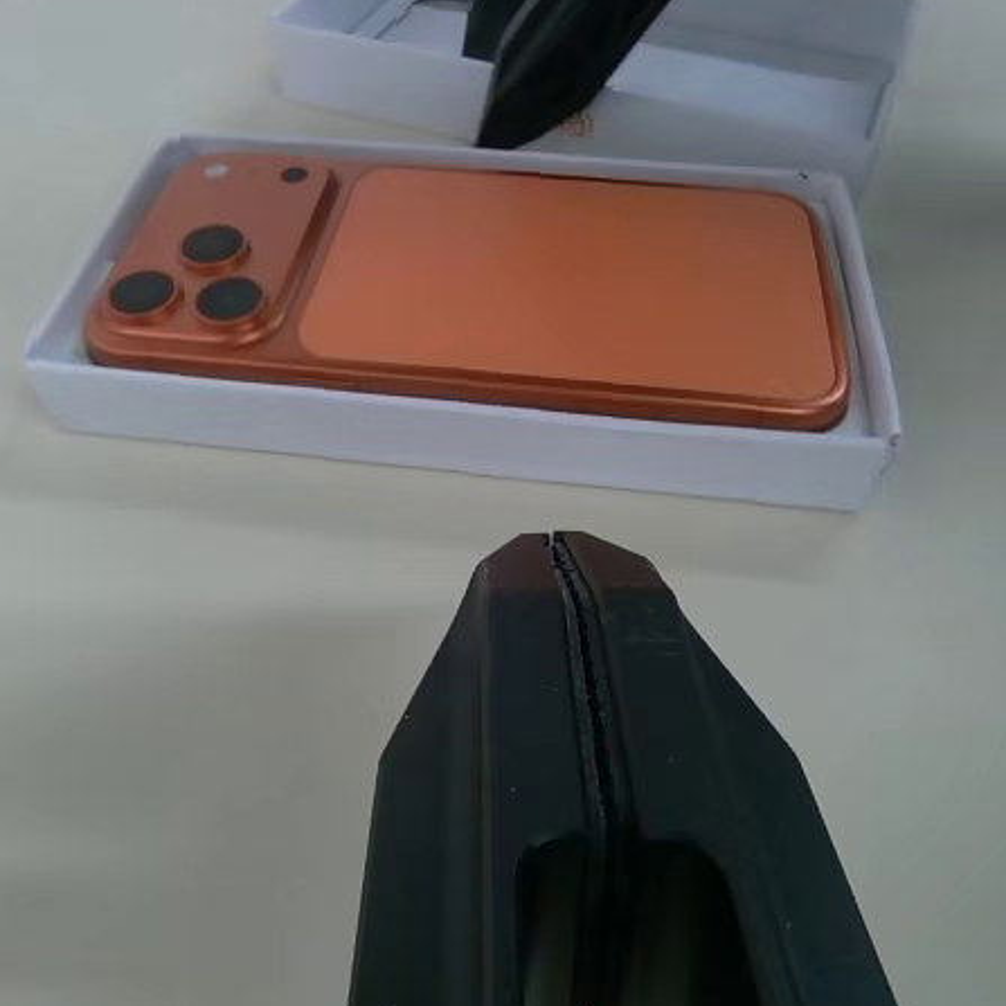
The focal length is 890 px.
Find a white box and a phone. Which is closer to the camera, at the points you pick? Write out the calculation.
White box: pixel (831, 469), depth ≈ 16.8 cm
Phone: pixel (311, 244), depth ≈ 20.2 cm
Depths: 16.8 < 20.2
Closer to the camera: white box
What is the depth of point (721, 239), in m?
0.203
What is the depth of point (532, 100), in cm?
23.3
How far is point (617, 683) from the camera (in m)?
0.067
